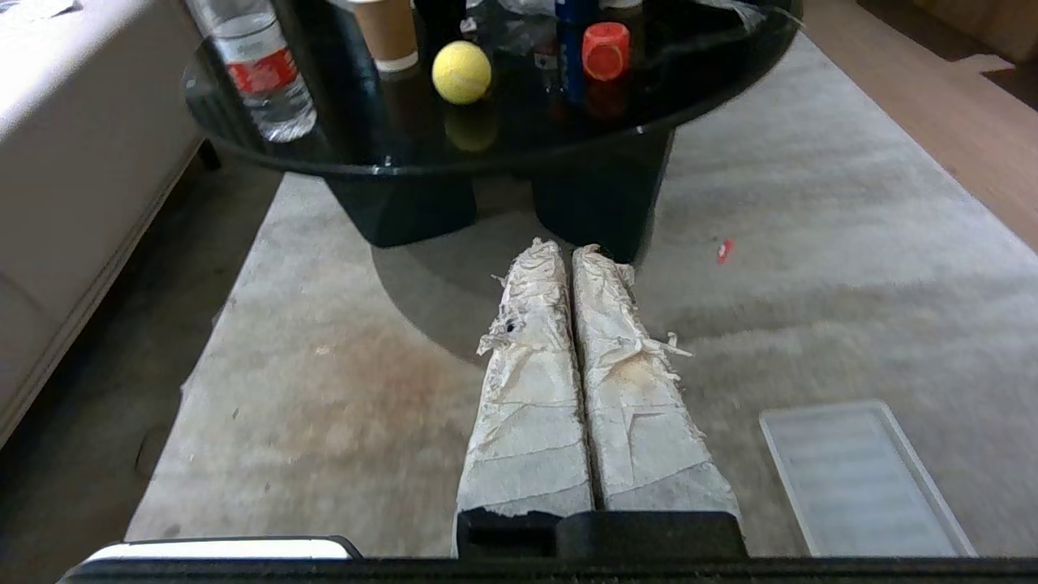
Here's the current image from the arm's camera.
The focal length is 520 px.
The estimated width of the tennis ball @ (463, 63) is 64 millimetres.
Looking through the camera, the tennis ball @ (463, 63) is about 566 millimetres away.
